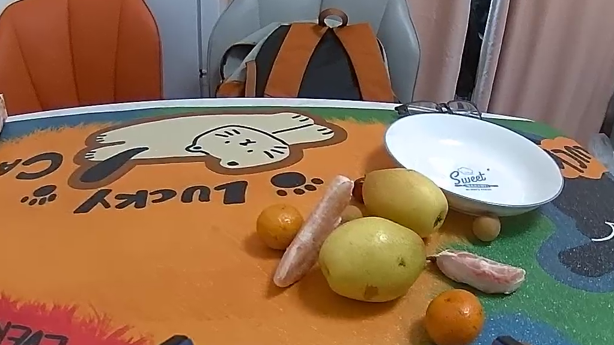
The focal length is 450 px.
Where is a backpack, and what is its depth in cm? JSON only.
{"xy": [289, 59], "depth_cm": 84.3}
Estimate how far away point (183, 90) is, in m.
1.15
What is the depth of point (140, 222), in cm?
38.6
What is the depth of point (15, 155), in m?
0.47
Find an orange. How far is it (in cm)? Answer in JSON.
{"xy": [453, 316], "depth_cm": 29.2}
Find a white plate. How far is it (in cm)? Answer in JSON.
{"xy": [486, 167], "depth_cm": 51.7}
